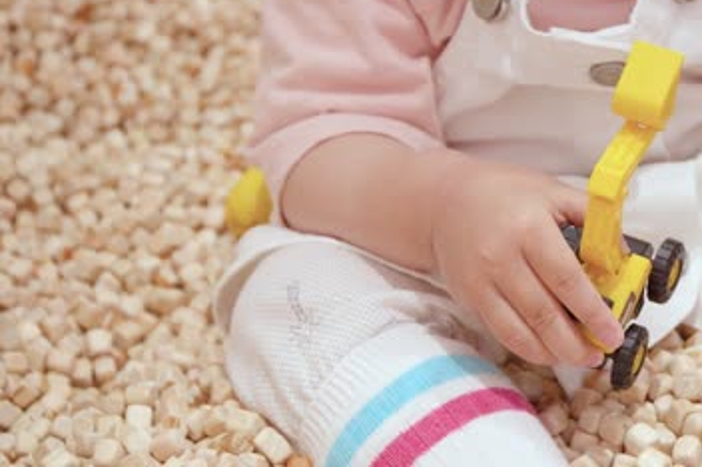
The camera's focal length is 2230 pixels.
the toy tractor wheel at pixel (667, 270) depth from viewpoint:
83 centimetres
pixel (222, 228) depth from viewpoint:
105 centimetres
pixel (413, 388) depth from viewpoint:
84 centimetres
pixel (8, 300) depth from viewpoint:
99 centimetres
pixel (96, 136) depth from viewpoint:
112 centimetres
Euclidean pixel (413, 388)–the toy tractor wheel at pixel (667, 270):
11 centimetres
